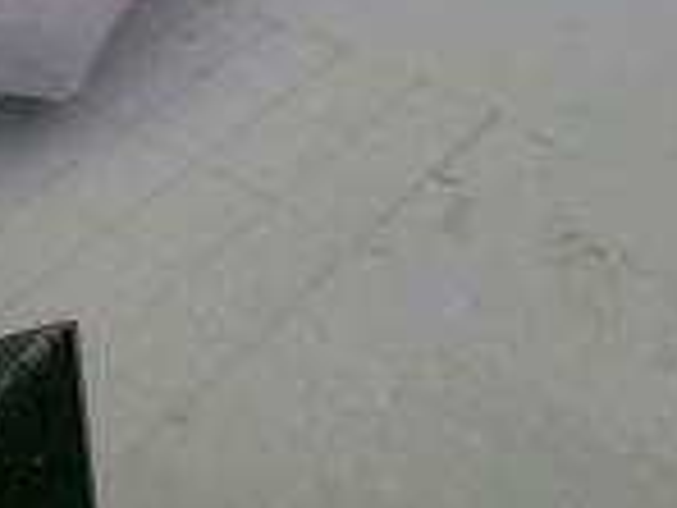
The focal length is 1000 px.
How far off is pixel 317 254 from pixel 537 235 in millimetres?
40

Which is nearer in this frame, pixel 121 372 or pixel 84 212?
pixel 121 372

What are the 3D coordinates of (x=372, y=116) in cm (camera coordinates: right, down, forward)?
(0.7, -2.8, 20.7)

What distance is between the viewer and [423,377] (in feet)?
0.52

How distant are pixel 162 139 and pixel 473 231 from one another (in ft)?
0.22

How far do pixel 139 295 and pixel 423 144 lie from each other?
2.55 inches

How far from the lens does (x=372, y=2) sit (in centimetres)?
23.9

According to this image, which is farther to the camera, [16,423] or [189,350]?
[189,350]

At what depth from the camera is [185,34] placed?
23.1cm

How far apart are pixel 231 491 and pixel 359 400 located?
0.03 meters

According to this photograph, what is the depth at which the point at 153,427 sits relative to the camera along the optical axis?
152 millimetres

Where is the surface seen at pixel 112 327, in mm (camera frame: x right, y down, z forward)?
(-38, 13, 167)

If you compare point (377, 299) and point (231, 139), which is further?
point (231, 139)

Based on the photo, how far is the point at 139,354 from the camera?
16.3cm

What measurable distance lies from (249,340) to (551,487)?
0.178ft

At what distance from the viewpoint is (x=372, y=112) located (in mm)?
208

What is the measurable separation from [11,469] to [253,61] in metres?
0.15

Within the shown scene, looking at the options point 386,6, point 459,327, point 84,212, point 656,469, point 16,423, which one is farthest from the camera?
point 386,6

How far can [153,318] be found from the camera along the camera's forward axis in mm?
168

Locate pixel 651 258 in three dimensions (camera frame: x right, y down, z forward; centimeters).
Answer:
(5.5, 0.1, 17.5)

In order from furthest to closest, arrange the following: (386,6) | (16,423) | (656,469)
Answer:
(386,6) > (656,469) > (16,423)

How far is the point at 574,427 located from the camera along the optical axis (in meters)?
0.15

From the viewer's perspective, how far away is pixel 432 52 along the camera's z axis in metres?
0.22
